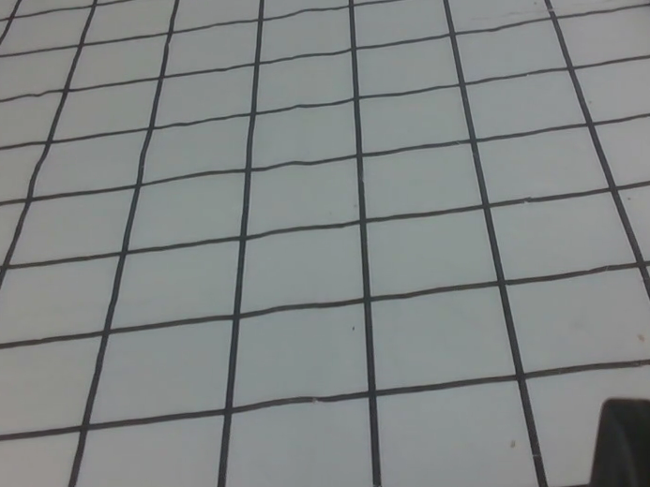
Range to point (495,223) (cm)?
Maybe 30.8 centimetres.

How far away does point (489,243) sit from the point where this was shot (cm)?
Its depth is about 30.1 centimetres.

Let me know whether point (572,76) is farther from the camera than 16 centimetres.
yes

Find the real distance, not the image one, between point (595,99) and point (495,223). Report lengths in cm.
I get 8.1 centimetres.

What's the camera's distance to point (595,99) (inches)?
That's 13.6 inches.

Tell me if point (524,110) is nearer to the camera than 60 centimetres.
yes

